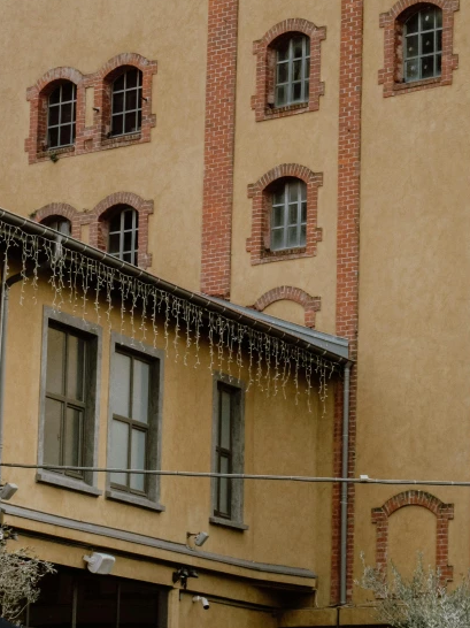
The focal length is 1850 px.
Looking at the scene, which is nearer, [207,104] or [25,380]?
[25,380]

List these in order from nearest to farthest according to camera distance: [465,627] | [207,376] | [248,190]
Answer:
[465,627]
[207,376]
[248,190]

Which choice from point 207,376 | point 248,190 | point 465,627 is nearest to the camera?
point 465,627

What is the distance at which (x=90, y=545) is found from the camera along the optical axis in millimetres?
24360

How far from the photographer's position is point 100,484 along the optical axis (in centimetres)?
2478

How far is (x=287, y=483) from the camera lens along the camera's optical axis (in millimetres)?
29160

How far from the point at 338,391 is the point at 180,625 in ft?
17.8

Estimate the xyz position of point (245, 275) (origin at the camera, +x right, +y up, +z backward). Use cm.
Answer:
(18, 66, -3172)

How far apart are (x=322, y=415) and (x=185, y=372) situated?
3938 millimetres

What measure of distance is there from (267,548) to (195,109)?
28.5 ft

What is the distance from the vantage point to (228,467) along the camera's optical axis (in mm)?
27873

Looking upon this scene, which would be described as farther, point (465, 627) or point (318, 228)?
point (318, 228)

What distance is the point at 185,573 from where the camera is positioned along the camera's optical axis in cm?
2626

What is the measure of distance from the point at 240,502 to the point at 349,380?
10.7 feet

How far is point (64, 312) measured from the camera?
24.3 m

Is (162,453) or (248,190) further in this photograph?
(248,190)

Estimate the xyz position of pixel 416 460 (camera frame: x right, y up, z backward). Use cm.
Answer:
(286, -231, -2922)

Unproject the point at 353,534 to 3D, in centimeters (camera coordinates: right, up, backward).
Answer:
(189, -351, -2957)

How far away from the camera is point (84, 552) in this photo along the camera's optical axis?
2433 centimetres

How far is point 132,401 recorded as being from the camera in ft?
84.6

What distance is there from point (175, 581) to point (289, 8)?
11.2m

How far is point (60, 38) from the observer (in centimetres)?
3505

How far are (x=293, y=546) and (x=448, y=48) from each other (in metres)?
8.56
